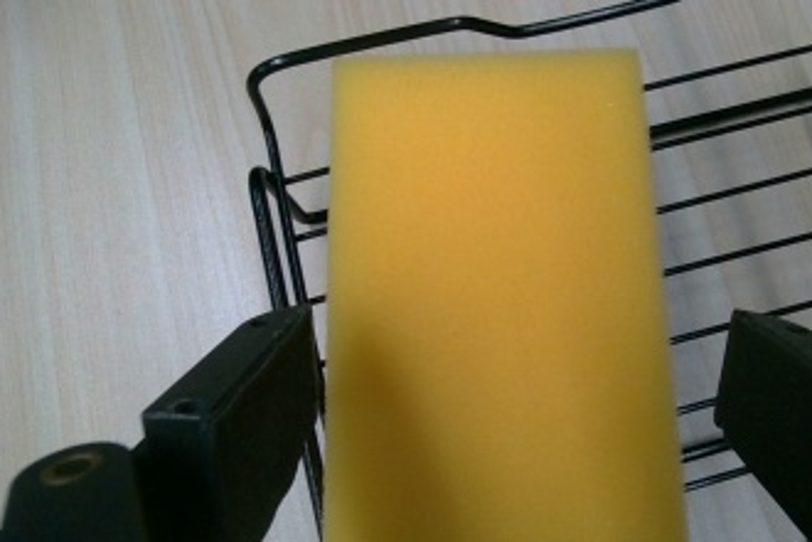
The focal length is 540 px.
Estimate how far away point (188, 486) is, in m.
0.06
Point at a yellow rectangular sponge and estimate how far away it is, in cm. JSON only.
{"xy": [503, 449], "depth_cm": 10.1}
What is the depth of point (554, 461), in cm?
10.0
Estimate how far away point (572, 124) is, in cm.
11.5
